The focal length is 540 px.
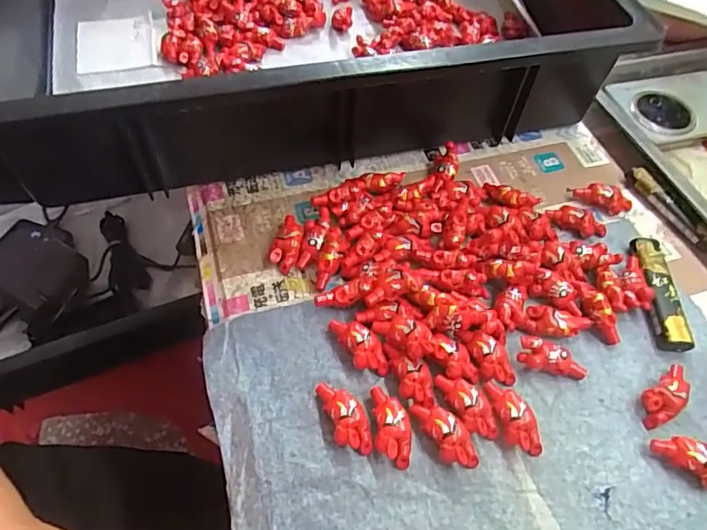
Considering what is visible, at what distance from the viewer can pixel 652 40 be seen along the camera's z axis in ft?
1.168

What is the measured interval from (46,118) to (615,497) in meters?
0.356

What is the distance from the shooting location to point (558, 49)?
34.1cm

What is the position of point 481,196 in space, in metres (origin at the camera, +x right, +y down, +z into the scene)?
(0.092, -0.049, 0.382)

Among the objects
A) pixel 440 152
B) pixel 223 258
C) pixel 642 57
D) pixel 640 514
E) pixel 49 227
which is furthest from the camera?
pixel 49 227

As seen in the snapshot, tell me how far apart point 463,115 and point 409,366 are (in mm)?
198

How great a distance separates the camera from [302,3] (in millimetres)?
493

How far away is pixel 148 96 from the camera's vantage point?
0.993 ft

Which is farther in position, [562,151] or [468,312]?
[562,151]

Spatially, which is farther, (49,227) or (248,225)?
(49,227)

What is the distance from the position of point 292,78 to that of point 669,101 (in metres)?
0.316

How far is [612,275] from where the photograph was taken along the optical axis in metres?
0.335

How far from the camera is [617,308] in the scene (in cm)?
32.1

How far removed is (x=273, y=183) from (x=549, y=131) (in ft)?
0.743

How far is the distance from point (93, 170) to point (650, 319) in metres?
0.358

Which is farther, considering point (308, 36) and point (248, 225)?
point (308, 36)

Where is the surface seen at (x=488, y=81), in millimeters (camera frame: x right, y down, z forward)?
(90, -123, 356)

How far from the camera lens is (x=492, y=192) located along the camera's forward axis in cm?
38.1

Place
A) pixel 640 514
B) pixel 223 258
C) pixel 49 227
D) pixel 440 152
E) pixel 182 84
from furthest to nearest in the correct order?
pixel 49 227
pixel 440 152
pixel 223 258
pixel 182 84
pixel 640 514

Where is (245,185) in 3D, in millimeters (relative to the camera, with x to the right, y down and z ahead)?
(-77, -57, 389)

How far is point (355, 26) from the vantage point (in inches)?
19.06

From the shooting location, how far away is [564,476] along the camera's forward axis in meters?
0.279

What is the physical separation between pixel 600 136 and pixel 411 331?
0.850 ft
